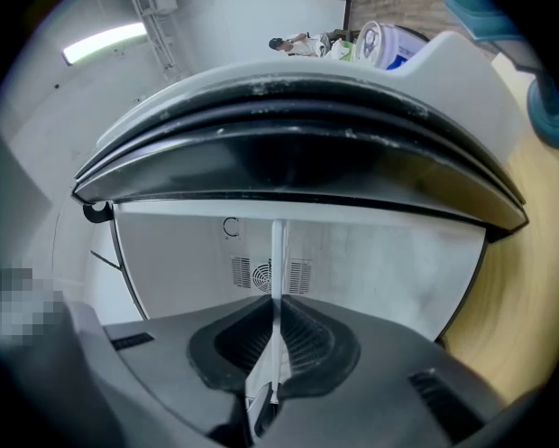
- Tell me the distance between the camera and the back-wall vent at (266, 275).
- About 31.3 cm.
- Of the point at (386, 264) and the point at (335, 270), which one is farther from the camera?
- The point at (335, 270).
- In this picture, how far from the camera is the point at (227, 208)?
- About 9.3 cm.
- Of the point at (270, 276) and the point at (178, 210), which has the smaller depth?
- The point at (178, 210).
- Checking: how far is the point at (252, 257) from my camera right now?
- About 31.5 cm.
